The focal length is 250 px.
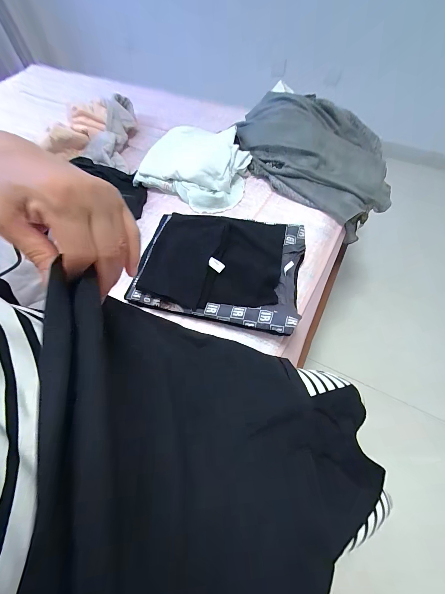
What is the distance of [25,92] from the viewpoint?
90.2 cm

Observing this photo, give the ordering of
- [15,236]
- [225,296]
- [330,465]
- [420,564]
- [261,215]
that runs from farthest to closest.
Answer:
[420,564] > [261,215] > [225,296] > [330,465] > [15,236]

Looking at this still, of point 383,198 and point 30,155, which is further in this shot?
point 383,198

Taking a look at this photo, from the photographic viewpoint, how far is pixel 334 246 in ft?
2.107

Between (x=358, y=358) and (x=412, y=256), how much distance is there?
0.532m

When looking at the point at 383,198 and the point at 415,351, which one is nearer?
the point at 383,198

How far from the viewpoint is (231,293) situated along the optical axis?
0.535 metres

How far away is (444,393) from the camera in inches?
42.80

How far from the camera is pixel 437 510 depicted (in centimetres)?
100.4

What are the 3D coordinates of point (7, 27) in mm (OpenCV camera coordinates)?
(-1183, -1481, 1375)

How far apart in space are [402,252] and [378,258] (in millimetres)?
95

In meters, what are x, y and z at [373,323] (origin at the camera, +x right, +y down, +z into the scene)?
(0.737, 0.129, 1.219)

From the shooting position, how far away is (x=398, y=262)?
1.146 meters

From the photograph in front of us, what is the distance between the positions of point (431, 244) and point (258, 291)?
1.055m

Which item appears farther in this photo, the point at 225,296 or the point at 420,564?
the point at 420,564

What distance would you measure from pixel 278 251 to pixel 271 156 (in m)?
0.343

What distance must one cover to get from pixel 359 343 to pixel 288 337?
897mm

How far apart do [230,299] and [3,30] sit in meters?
2.116

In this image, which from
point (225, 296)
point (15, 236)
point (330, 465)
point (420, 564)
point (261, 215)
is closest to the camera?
point (15, 236)

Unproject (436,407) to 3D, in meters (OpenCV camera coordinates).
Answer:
(0.933, 0.482, 1.090)

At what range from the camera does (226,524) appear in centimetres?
28.0

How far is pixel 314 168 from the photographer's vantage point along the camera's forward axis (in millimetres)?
695

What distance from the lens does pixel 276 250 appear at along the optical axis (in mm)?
564
